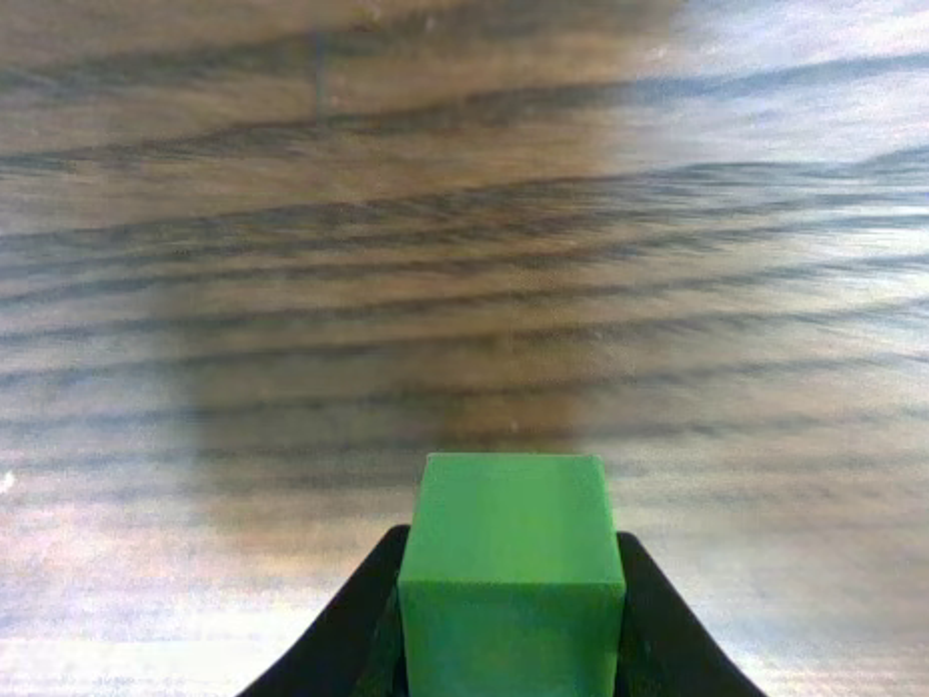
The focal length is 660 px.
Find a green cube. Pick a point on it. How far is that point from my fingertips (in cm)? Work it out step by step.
Where the fingertips would meet: pixel (507, 569), depth ≈ 9.9 cm
Green cube: pixel (511, 581), depth ≈ 7.2 cm
Forward = object depth − fingertip depth = 7.2 − 9.9 = -2.7 cm
Right of the fingertips ≈ 0.0 cm
Down from the fingertips ≈ -0.7 cm
Total distance = √(forward² + right² + down²) = √((-2.7)² + 0.0² + (-0.7)²) = 2.8 cm
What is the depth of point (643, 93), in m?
0.09
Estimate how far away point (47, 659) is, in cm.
13.3
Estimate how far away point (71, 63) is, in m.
0.09
